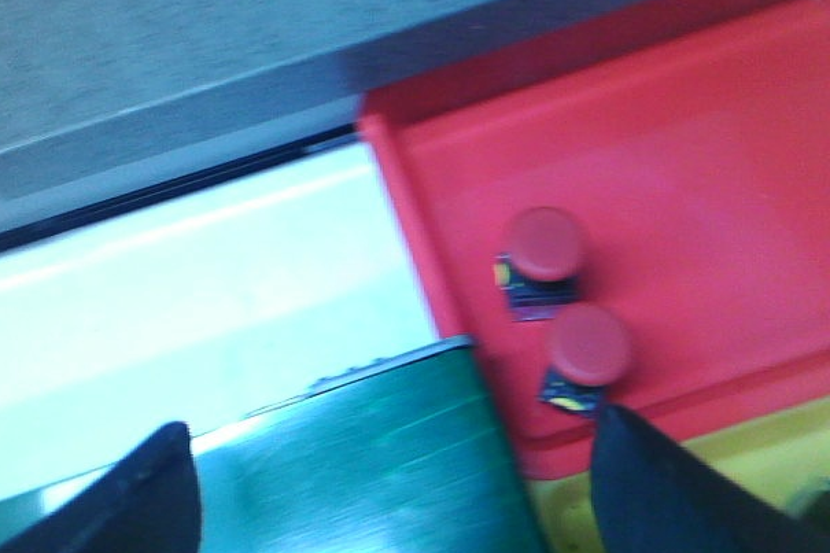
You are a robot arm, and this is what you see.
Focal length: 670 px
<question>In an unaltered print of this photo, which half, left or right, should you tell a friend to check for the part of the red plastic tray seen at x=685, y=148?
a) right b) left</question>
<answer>a</answer>
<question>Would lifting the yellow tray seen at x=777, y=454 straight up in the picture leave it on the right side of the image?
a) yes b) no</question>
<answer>a</answer>
